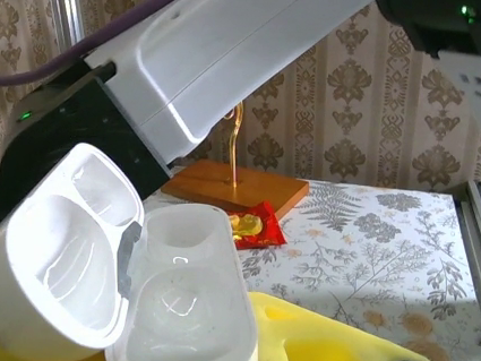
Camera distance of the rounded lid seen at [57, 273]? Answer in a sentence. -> The camera is separated from the rounded lid seen at [57, 273] by 6.1 cm.
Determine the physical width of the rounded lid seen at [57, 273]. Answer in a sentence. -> From the image, the width of the rounded lid seen at [57, 273] is estimated at 2.2 cm.
